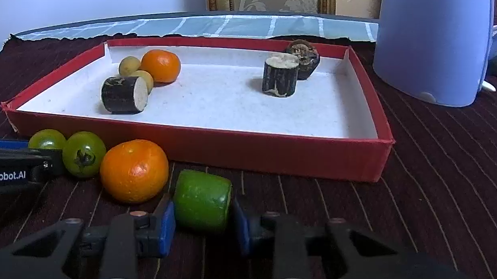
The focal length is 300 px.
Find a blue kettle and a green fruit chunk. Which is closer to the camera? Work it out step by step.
Blue kettle: at (436, 42), depth ≈ 23.0 cm
Green fruit chunk: at (202, 196), depth ≈ 13.5 cm
Depths: 13.5 < 23.0
Closer: green fruit chunk
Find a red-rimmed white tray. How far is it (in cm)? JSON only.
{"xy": [215, 118], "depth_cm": 25.5}
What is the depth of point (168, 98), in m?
0.30
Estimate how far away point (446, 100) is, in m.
0.25
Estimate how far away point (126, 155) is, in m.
0.18
